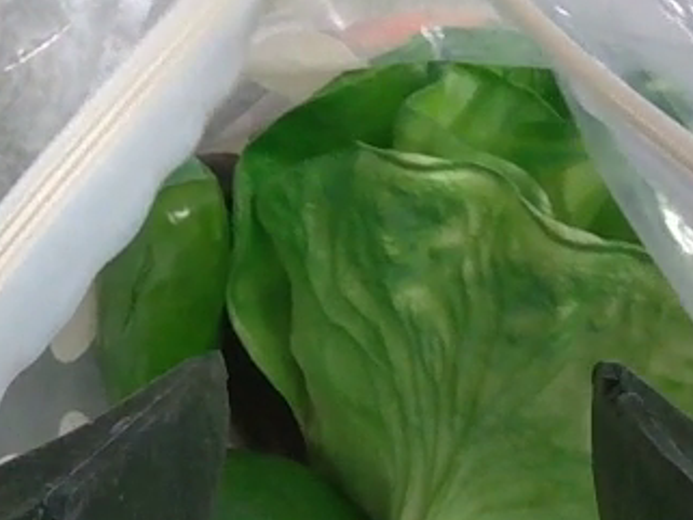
the leafy lettuce near (456, 316) depth from viewpoint: 18 cm
dist the leafy lettuce near (456, 316) to pixel (322, 288): 3 cm
pixel (212, 206) depth: 22 cm
pixel (607, 264) camera depth: 17 cm
viewer distance to pixel (437, 467): 19 cm
pixel (540, 417) ↔ pixel (607, 264) distance: 3 cm
